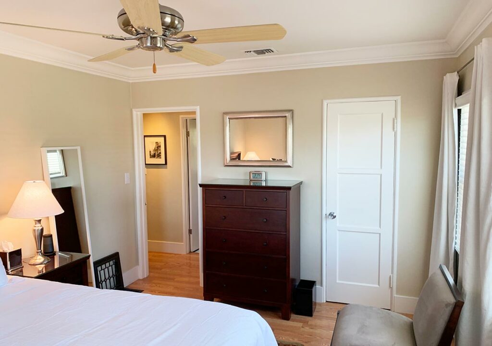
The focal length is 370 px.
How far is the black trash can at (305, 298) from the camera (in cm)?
352.3
